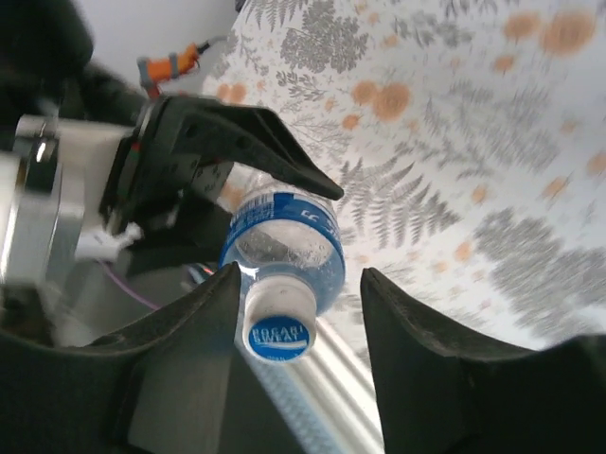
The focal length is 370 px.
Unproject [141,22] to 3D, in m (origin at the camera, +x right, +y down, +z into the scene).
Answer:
(-0.272, -0.339, 0.614)

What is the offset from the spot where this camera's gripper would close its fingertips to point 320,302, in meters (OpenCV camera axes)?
(0.009, 0.019, 0.035)

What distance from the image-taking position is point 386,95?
0.442m

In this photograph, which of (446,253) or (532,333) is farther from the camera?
(446,253)

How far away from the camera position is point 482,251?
35.6 cm

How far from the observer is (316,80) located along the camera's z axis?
51.1 centimetres

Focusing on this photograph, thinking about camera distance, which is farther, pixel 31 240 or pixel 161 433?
pixel 31 240

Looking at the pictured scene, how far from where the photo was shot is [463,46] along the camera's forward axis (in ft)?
1.290

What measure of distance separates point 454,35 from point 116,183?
38.0 centimetres

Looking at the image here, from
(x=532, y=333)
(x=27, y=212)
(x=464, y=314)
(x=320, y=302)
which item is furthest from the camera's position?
(x=464, y=314)

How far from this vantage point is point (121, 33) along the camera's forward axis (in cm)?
60.7

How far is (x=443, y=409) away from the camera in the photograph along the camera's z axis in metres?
0.062

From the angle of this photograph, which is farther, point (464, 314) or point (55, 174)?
point (464, 314)

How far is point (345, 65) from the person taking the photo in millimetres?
485

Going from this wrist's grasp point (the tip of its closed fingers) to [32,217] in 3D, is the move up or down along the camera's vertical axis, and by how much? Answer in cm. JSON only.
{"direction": "up", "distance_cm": 2.2}

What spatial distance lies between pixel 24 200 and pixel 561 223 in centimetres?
37.5

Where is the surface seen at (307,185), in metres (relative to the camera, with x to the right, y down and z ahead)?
(0.001, -0.024, 0.229)

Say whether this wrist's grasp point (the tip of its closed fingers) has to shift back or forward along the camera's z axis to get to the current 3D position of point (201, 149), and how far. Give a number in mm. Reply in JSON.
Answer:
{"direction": "forward", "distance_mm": 51}

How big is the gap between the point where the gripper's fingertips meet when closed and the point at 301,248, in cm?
3.4

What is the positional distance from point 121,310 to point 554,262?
2.383ft

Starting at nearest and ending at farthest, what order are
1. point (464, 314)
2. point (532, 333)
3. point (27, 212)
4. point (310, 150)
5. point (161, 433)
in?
point (161, 433) < point (27, 212) < point (532, 333) < point (464, 314) < point (310, 150)

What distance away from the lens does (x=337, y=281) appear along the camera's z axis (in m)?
0.191

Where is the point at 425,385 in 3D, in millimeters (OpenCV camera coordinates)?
(23, 31, 71)

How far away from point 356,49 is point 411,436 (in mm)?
483

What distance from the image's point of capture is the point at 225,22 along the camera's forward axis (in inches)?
27.58

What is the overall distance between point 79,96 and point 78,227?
11.9 centimetres
